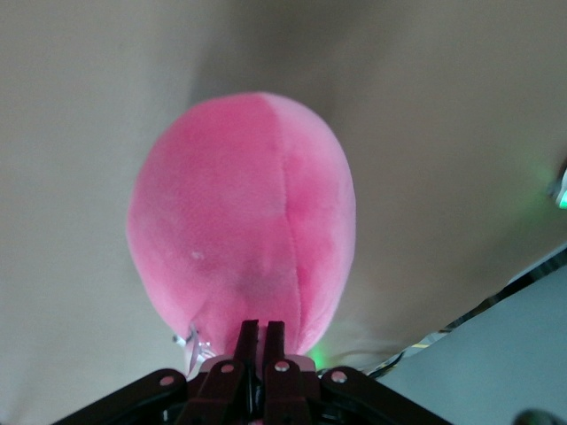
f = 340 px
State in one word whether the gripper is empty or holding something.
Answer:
Holding
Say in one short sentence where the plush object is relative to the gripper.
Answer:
The pink plush object is between the tips of the black gripper's fingers.
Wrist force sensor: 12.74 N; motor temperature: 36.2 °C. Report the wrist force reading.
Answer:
12.74 N
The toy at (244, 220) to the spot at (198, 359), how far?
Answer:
Around 7.4 centimetres
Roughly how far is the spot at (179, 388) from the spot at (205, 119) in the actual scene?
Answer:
Around 15.8 centimetres
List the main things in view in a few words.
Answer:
Pink plush object, black gripper, green light
